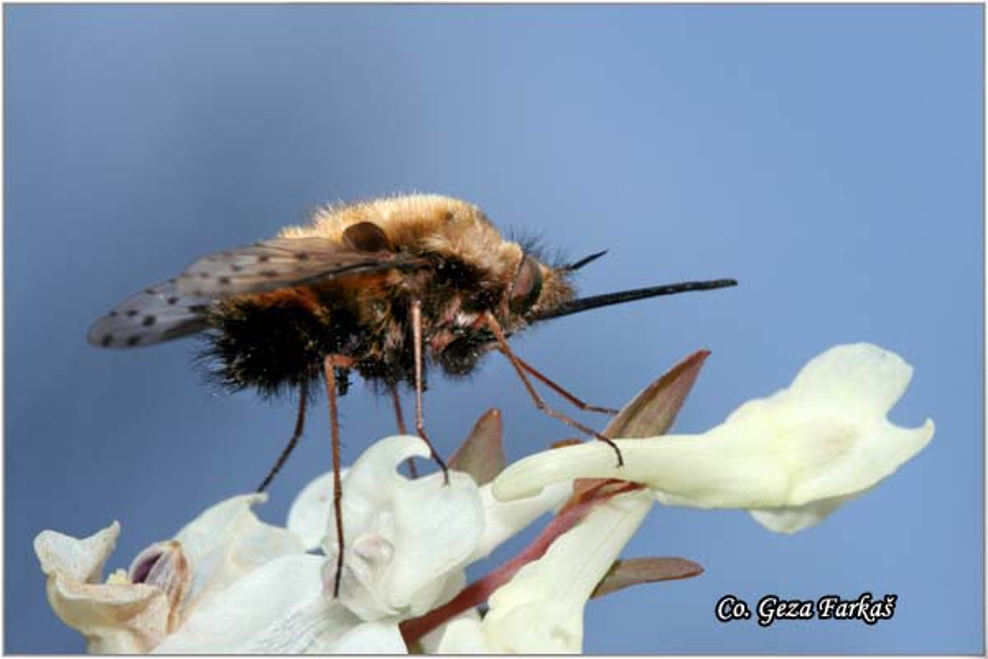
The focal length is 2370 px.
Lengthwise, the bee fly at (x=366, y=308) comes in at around 2.1 cm.
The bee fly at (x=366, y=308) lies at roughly 7.7 cm from the camera.
